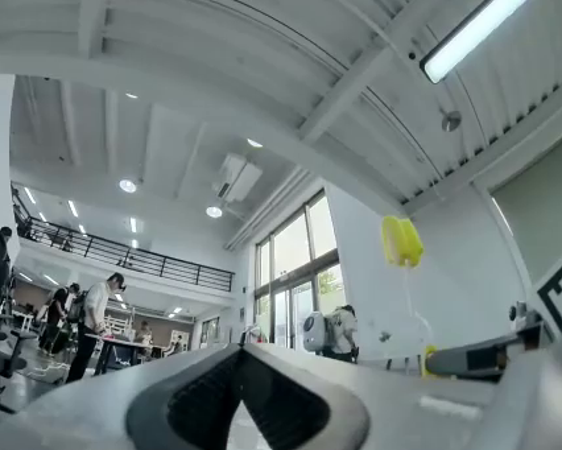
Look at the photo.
The camera is separated from pixel (403, 145) by 1.89 meters.
The camera is separated from pixel (319, 111) by 1.52 meters.
The camera is separated from pixel (348, 197) by 3.60 meters.
The camera is separated from pixel (318, 149) by 1.70 meters.
The camera is separated from pixel (393, 316) by 2.25 meters.
The camera is separated from pixel (231, 153) by 4.67 meters.
The z-distance from the camera to pixel (66, 189) is 4.29 meters.
